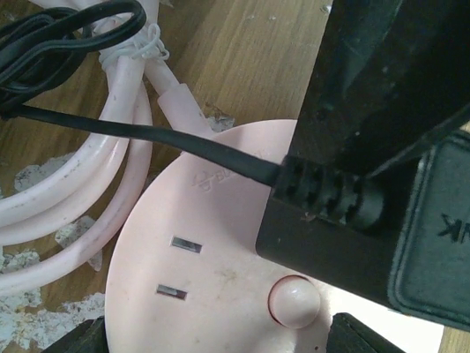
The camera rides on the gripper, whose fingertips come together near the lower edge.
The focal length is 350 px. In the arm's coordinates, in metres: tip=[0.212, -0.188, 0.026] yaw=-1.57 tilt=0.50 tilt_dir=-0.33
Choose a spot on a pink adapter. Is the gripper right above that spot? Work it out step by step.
Pink adapter: at (218, 330)
Going straight down, the gripper lands at: (216, 339)
Gap right in the picture ≈ 0.000 m
Gap up in the picture ≈ 0.004 m
Picture right, in the arm's axes = (cos(yaw), sin(yaw)) = (cos(-1.57), sin(-1.57)) = (0.001, -1.000)
Picture up, in the arm's axes = (-sin(yaw), cos(yaw)) = (1.000, 0.001)
Move = gap right * picture right + gap up * picture up = 0.000 * (0.001, -1.000) + 0.004 * (1.000, 0.001) = (0.004, 0.000) m
New position = tip + move = (0.212, -0.188) + (0.004, 0.000) = (0.216, -0.188) m
Length of the move = sqrt(0.004^2 + 0.000^2) = 0.004 m
Lined up (within 0.02 m)? 0.004 < 0.02, so yes
